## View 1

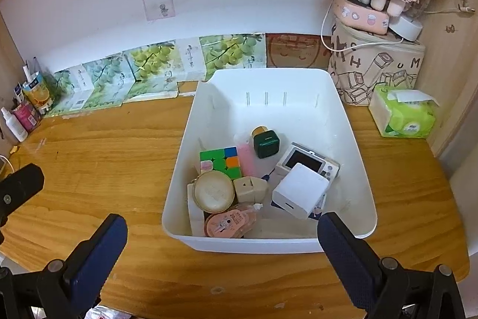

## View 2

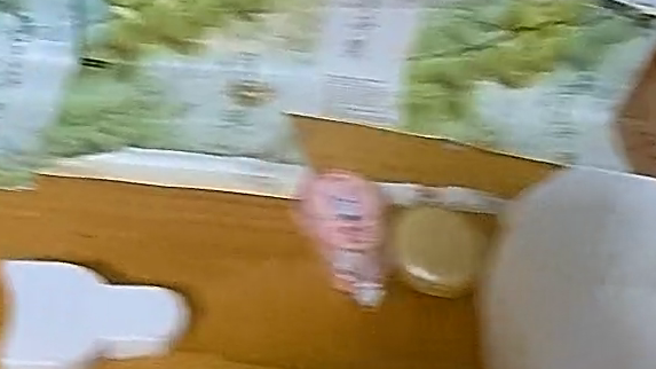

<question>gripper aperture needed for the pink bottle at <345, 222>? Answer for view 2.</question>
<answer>3.8 centimetres</answer>
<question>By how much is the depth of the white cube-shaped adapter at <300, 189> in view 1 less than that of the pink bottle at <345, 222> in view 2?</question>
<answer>9.0 centimetres</answer>
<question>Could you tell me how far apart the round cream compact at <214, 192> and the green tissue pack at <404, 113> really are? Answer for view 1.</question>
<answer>37.1 centimetres</answer>
